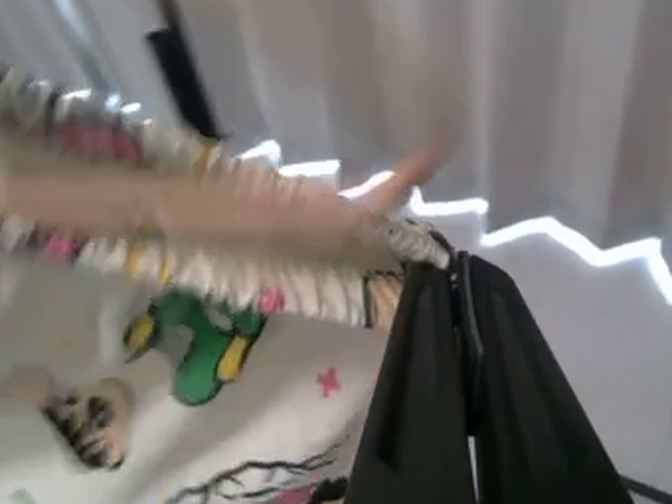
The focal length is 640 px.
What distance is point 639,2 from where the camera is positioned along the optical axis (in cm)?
100.2

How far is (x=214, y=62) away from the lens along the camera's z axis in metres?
1.646

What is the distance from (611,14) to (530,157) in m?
0.356

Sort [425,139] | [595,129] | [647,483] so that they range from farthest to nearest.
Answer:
[425,139], [595,129], [647,483]

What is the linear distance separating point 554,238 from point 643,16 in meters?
0.506

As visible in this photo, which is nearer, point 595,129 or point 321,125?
point 595,129

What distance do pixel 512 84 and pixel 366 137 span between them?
0.424 metres

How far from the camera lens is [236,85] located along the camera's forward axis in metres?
1.676

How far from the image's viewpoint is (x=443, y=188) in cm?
154.1

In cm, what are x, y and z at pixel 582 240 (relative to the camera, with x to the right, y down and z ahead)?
(54.1, -2.7, 135.7)

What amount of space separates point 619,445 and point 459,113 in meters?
0.741

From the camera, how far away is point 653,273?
1.268 metres

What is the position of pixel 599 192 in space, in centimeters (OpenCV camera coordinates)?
(55.8, -12.6, 130.6)

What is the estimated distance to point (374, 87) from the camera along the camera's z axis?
144.0 cm

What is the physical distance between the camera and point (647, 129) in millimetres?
1151

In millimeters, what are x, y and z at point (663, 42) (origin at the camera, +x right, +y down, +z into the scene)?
(545, -350, 1029)

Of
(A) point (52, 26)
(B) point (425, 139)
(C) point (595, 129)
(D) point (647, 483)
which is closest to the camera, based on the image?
(D) point (647, 483)

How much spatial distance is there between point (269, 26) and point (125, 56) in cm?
54.4

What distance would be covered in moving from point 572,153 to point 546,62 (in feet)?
0.685

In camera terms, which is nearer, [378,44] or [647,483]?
[647,483]

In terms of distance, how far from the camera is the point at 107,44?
1.829 meters

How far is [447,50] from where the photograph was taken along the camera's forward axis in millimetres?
1268

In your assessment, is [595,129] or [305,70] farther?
[305,70]
